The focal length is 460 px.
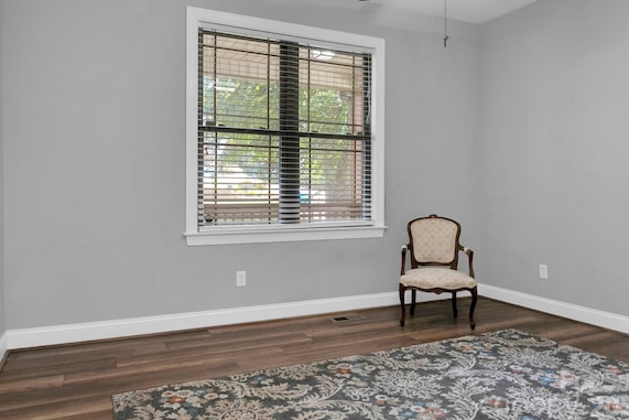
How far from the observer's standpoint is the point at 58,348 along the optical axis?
322cm

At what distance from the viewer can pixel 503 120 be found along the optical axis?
4.64 metres

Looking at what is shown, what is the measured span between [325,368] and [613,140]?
2881 mm

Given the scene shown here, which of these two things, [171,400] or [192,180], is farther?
[192,180]

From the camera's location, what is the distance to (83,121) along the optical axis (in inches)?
131

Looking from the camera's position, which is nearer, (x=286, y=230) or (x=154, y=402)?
(x=154, y=402)

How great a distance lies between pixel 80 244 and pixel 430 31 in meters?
3.72

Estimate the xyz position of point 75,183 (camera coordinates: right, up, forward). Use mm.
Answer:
(-1698, 189, 3317)

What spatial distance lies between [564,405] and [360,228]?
2293 millimetres

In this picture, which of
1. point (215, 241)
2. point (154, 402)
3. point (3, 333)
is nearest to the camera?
point (154, 402)

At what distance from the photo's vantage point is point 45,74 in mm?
3213

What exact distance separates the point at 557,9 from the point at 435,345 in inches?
124

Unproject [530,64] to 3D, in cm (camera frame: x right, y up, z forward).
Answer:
(205, 138, 434)

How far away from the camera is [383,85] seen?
4380 millimetres

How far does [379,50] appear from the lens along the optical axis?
4.35 m

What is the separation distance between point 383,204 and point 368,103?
0.98 metres

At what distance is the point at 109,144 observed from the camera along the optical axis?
11.2 ft

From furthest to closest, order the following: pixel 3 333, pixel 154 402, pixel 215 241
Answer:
pixel 215 241 → pixel 3 333 → pixel 154 402

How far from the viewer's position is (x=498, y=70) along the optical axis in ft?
15.4

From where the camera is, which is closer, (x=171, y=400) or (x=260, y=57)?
(x=171, y=400)

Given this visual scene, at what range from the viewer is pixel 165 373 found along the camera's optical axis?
278 centimetres

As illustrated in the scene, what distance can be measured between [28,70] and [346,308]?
3095 mm

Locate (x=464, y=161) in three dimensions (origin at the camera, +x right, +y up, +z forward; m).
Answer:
(1.58, 0.51, 4.86)
